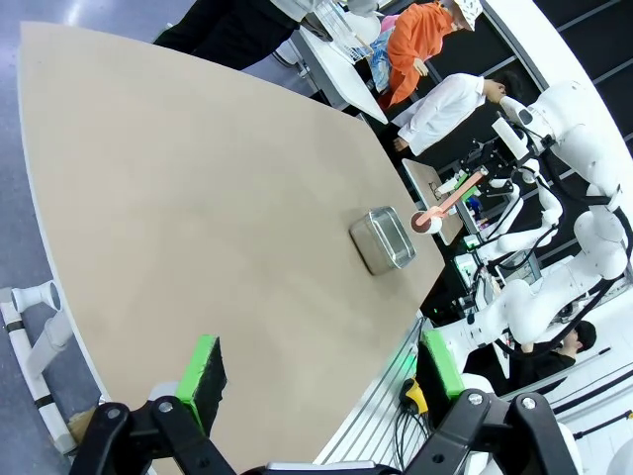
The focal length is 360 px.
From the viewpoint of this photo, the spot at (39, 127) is 9.9 inches away.
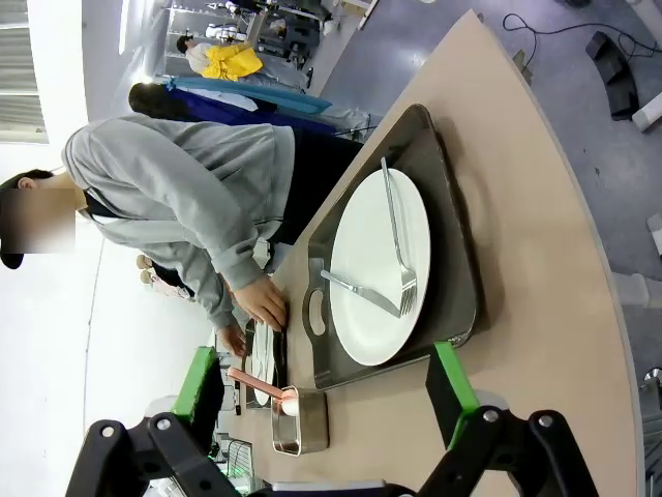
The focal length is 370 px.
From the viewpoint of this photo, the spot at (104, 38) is 107.0 inches away.
